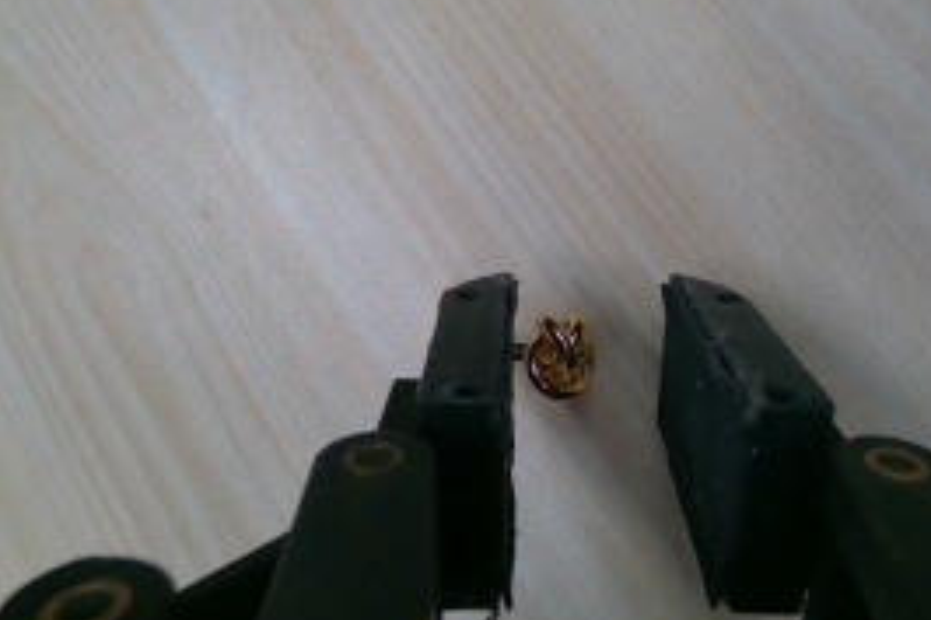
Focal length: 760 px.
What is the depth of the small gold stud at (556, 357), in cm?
11.8
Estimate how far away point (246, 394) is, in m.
0.129
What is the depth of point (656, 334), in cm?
11.6
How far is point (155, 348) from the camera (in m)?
0.133
